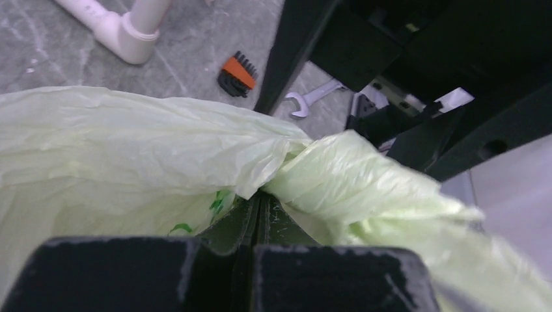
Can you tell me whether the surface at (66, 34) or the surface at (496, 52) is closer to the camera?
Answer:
the surface at (496, 52)
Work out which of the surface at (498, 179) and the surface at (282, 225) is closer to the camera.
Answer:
the surface at (282, 225)
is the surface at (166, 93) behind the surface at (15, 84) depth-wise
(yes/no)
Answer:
yes
